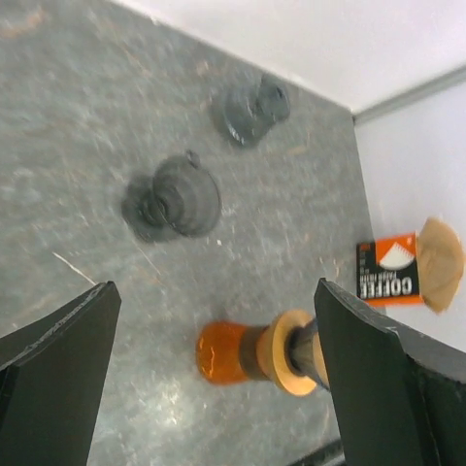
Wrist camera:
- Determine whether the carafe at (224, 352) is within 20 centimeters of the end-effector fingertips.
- Nope.
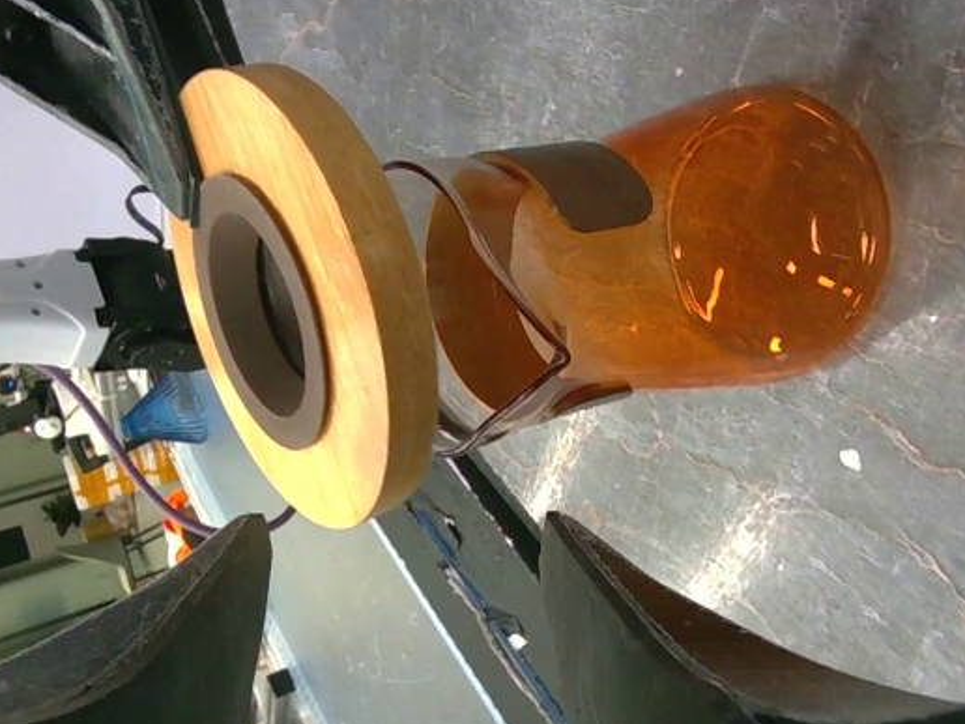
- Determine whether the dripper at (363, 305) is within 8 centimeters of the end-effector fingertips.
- Yep.
